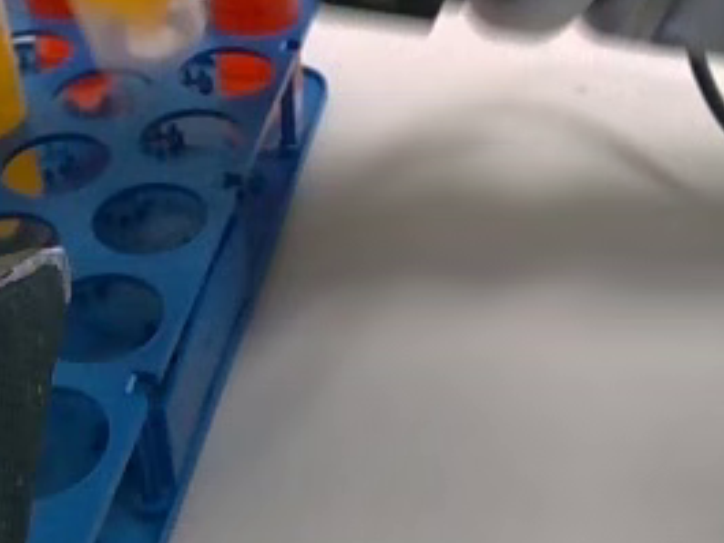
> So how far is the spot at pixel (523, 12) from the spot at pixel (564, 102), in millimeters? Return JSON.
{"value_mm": 145}
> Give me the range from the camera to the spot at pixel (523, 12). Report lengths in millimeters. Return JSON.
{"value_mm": 231}
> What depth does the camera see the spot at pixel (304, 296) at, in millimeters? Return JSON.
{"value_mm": 297}
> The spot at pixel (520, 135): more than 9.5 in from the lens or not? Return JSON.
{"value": true}
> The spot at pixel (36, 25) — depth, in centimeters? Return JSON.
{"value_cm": 33.1}
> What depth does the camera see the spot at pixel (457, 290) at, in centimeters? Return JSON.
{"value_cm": 29.8}
